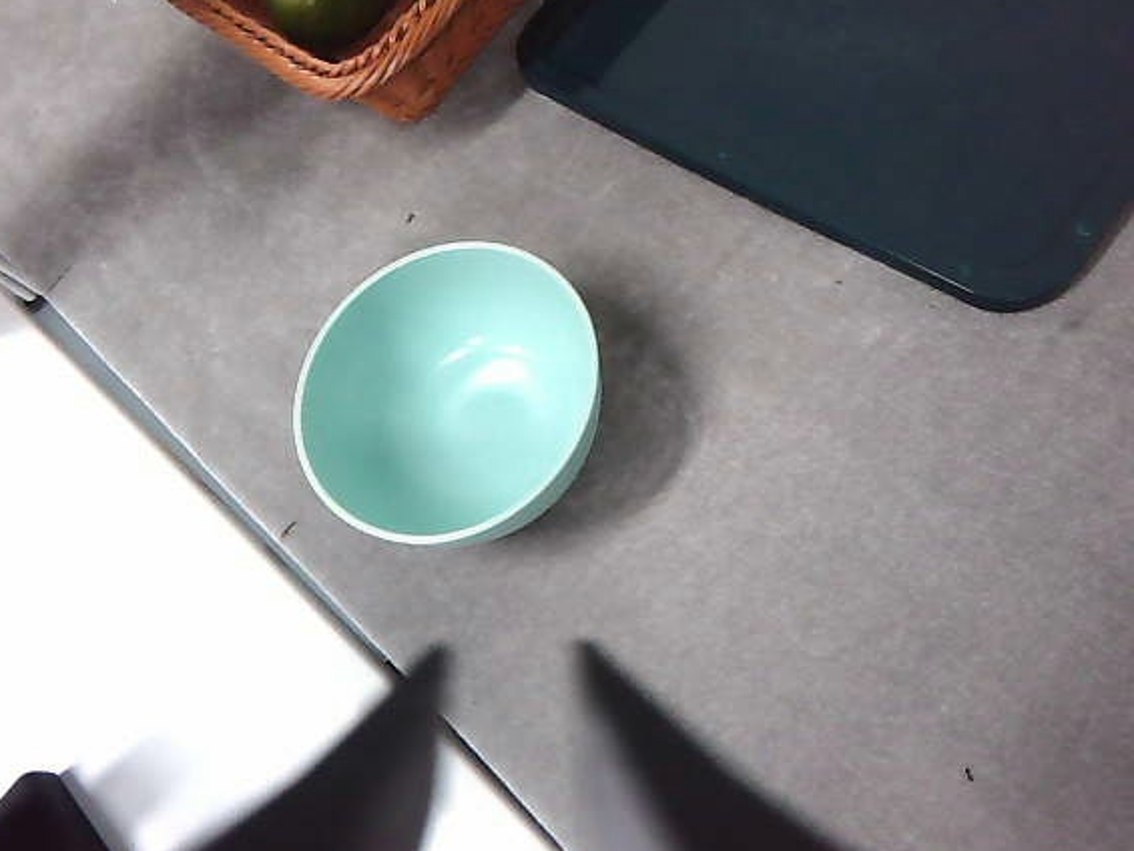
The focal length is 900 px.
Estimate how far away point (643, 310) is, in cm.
37.8
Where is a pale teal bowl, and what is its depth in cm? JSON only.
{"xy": [448, 382], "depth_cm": 38.9}
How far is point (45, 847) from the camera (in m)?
0.357
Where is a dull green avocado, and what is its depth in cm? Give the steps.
Location: (320, 11)
Edge pixels: (271, 14), (384, 14)
Size in the image = 384 - 271 = 113 px
Actual size: about 5.7 cm
Distance from the camera = focal length * actual size / size in the image = 900 * 5.7 / 113 = 45.4 cm
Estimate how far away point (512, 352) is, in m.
0.381
